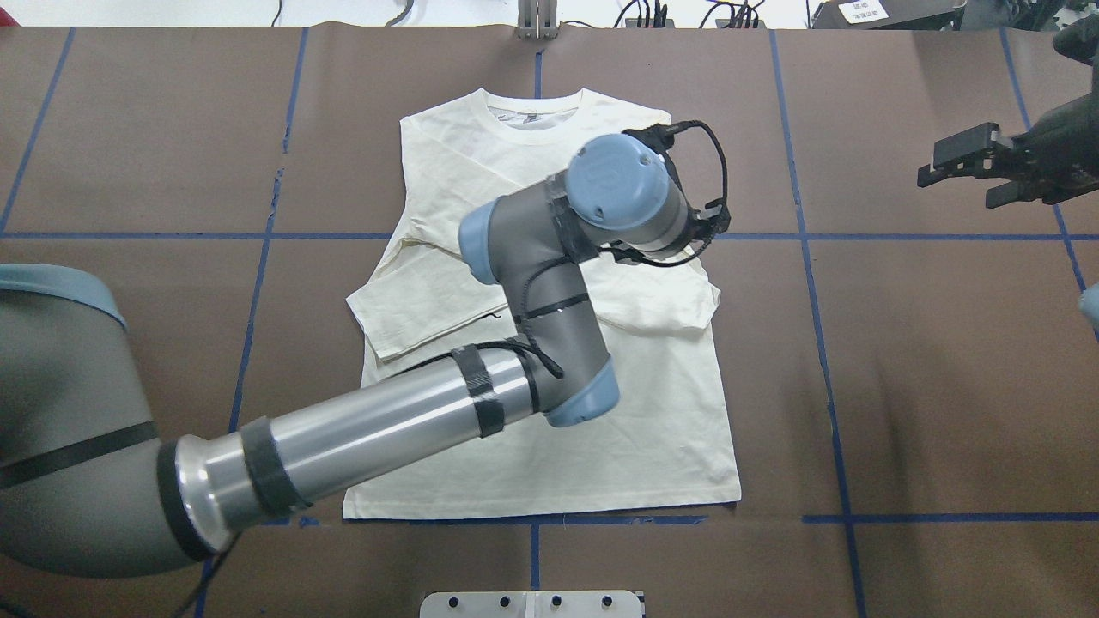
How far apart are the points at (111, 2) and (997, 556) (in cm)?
176.6
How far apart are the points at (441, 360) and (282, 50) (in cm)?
78.8
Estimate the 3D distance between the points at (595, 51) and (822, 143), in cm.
40.6
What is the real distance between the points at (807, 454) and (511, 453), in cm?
38.9
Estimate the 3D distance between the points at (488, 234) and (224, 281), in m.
0.53
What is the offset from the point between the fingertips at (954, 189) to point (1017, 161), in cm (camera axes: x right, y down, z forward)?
-0.4, -0.7, -9.4
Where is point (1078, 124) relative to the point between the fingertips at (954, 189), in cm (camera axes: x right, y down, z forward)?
-0.2, -2.3, -15.7
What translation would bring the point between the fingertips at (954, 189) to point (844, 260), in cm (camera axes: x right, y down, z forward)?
-0.5, 5.9, 23.7
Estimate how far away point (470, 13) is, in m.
1.20
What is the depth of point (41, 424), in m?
0.39
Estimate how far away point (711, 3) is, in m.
1.17
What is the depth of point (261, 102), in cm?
97.9
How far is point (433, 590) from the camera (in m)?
0.72
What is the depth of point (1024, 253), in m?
0.90
